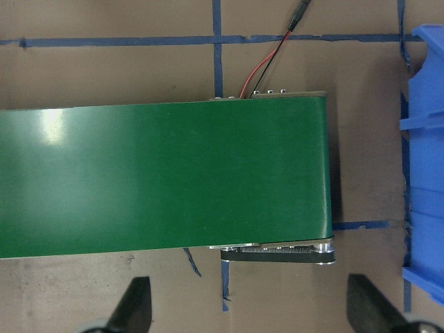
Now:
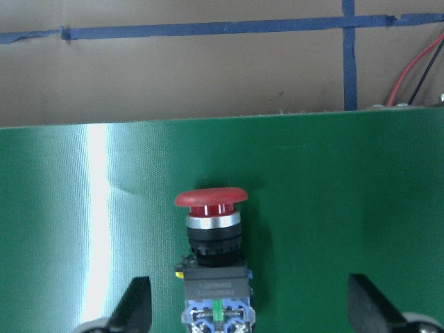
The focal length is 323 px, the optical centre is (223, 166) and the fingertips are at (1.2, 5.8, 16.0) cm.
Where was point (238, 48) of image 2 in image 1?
[145, 55]
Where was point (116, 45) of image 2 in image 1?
[59, 52]
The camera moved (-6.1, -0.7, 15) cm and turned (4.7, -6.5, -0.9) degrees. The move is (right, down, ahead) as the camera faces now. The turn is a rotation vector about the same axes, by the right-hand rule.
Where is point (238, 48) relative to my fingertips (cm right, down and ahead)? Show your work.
Match in image 1: (145, 55)
Lens distortion: small
Corrected for the turn = (145, 55) rotated by (-4.7, 6.5, 0.9) degrees = (186, 85)
Shift in x = 186 - 238 = -52 px
Pixels from centre = 186 - 223 = -37 px
Depth = (focal length · move right - pixels from centre · move ahead) / shift = (323 · (-6.1) - (-37) · 15) / (-52) = (-1970.3 - (-555)) / (-52) = -1415.3 / (-52) = 27.2 cm
Right of the camera = (x - centre x) · depth / focal length = (238 - 223) · 27.2 / 323 = 1.3 cm
Down from the camera = (y - centre y) · depth / focal length = (48 - 166) · 27.2 / 323 = -9.9 cm
Offset = (right, down, depth) - fingertips = (1.3, -9.9, 27.2) - (1.2, 5.8, 16.0) = (0.1, -15.7, 11.2) cm
Between the fingers? no
